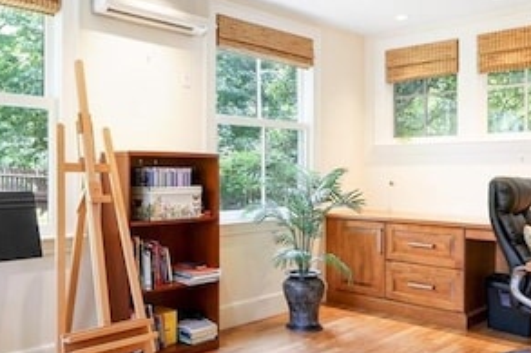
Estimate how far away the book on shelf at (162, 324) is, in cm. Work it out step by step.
Edge pixels: (149, 304), (162, 349)
Physical size ≈ 28.9 cm
Apparent size = sqrt((162 - 149)^2 + (349 - 304)^2) = 47 px
Focal length ≈ 560 px
Depth = focal length * physical size / apparent size = 560 * 28.9 / 47 = 344.3 cm
